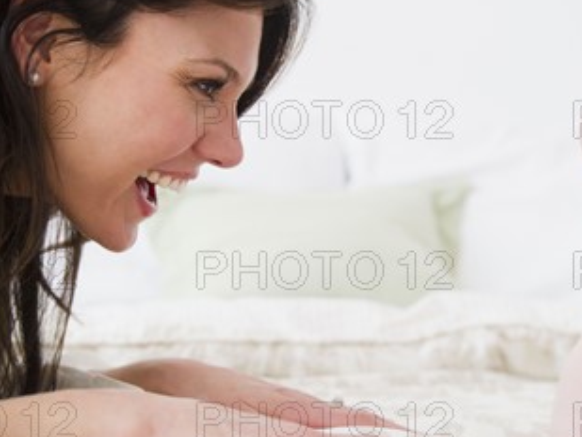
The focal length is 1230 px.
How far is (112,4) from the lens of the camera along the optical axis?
1143 mm

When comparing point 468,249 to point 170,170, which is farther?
point 468,249

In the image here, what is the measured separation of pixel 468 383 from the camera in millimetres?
1676

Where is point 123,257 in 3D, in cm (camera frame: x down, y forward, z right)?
(8, 259, -35)

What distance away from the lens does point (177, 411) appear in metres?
0.90

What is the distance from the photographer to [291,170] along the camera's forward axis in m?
2.77

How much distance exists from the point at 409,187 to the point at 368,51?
0.58 metres

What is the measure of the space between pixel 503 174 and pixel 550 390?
45.0 inches

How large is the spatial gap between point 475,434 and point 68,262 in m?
0.50

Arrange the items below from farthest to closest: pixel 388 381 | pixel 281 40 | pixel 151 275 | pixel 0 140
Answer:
1. pixel 151 275
2. pixel 388 381
3. pixel 281 40
4. pixel 0 140

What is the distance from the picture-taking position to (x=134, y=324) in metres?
1.82

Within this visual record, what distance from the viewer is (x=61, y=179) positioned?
122 centimetres

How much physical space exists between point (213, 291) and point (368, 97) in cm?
96

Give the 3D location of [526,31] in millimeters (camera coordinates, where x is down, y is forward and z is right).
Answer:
(-465, 3017, 583)

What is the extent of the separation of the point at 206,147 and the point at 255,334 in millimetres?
578

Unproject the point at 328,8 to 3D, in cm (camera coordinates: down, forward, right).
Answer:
(-52, 307, 9)

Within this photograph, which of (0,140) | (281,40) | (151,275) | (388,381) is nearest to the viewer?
(0,140)

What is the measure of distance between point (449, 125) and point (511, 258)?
507 millimetres

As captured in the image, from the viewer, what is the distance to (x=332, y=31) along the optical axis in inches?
121

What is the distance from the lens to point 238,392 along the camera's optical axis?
1273 millimetres

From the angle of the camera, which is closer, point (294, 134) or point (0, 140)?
point (0, 140)

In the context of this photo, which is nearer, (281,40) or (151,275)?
(281,40)

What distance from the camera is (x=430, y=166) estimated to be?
8.99 feet
